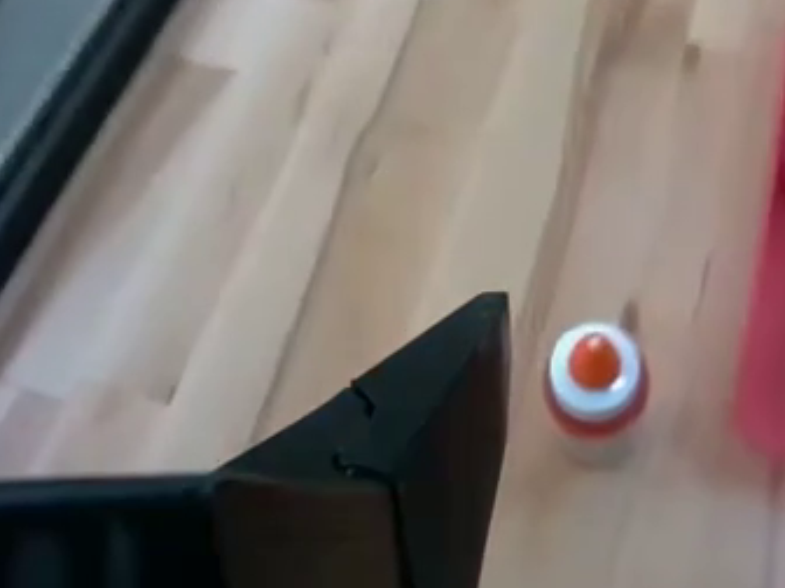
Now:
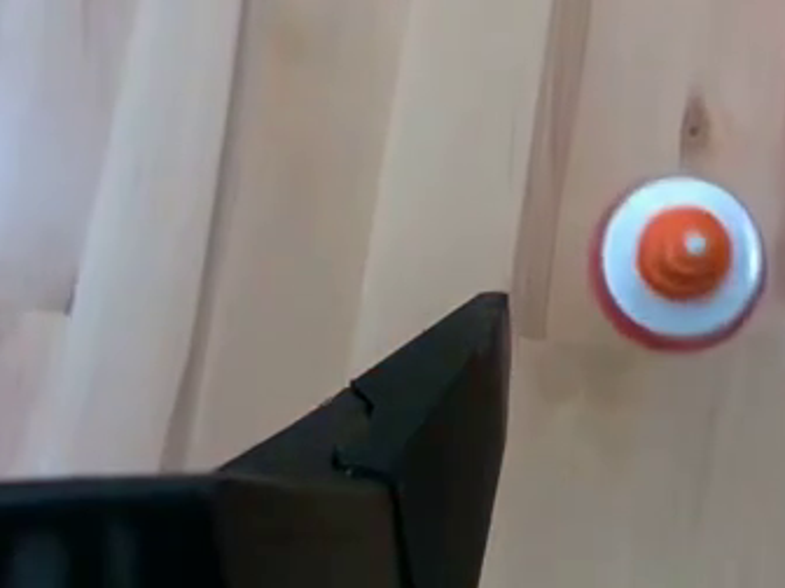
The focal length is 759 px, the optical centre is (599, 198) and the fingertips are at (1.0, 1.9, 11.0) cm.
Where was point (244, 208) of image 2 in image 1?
[310, 342]
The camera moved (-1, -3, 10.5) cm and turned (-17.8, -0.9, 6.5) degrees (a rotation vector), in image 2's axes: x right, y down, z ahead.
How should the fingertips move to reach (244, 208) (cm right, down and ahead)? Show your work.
In image 1: (310, 342)
Lens distortion: small
Corrected for the turn = (310, 342) rotated by (17.8, 0.9, -6.5) degrees = (333, 135)
Shift in x = 333 - 244 = 89 px
Pixels from centre = 333 - 599 = -266 px
Depth = (focal length · move right - pixels from centre · move ahead) / shift = (759 · (-1) - (-266) · 10.5) / 89 = (-759 - (-2793)) / 89 = 2034 / 89 = 22.9 cm
Right of the camera = (x - centre x) · depth / focal length = (244 - 599) · 22.9 / 759 = -10.7 cm
Down from the camera = (y - centre y) · depth / focal length = (208 - 198) · 22.9 / 759 = 0.3 cm
Offset = (right, down, depth) - fingertips = (-10.7, 0.3, 22.9) - (1.0, 1.9, 11.0) = (-11.7, -1.6, 11.9) cm
Would the fingertips close on that exact spot? no
